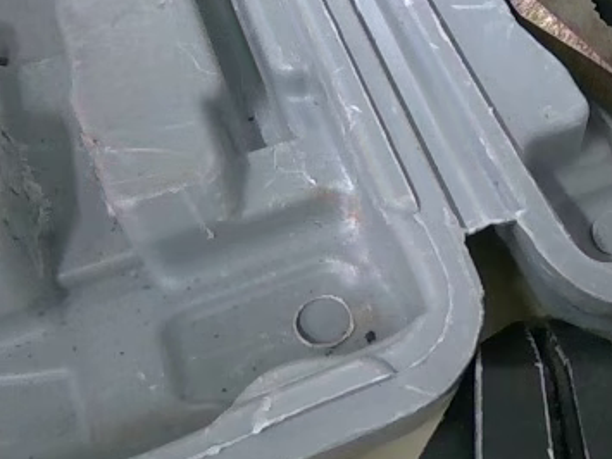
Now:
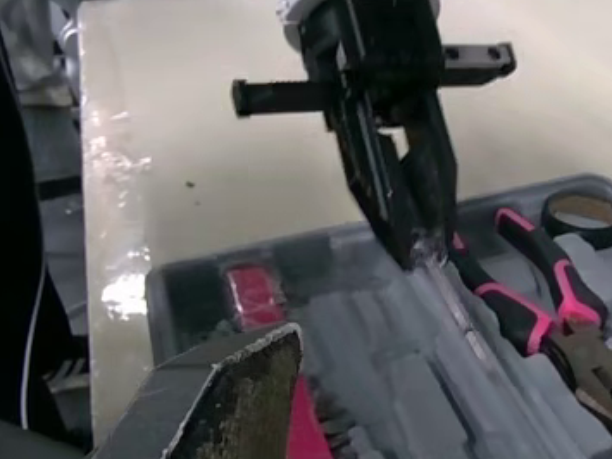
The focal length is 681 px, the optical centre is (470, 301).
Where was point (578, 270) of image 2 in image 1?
out of view
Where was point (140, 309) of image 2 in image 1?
out of view
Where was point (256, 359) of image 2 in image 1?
on the gripper
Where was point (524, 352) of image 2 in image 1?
out of view
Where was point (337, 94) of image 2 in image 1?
out of view
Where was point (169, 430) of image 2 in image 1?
on the gripper
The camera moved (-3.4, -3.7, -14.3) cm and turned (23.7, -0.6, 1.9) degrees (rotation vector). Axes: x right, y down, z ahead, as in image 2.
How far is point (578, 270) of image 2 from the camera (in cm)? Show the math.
In image 1: out of view, so can't triangulate
Depth by eye ≈ 32.4 cm
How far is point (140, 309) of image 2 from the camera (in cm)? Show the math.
In image 1: out of view, so can't triangulate
Depth by eye ≈ 31.4 cm
